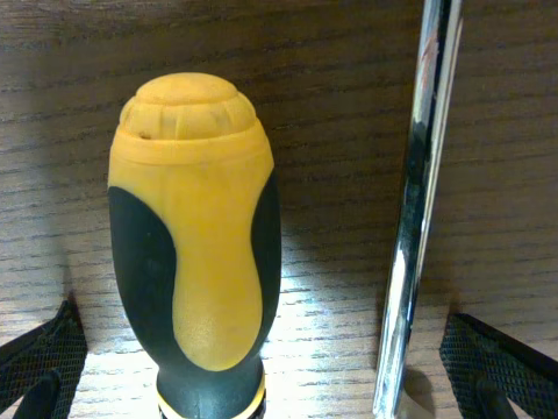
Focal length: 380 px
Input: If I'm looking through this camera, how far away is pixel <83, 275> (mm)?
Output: roughly 88 millimeters
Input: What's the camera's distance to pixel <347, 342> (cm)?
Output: roughly 9.7 centimeters
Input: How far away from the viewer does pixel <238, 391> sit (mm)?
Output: roughly 72 millimeters
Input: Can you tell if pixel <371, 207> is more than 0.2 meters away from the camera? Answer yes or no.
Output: no
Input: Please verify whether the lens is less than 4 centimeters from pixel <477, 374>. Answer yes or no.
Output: no
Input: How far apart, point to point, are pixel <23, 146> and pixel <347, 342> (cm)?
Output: roughly 8.8 centimeters
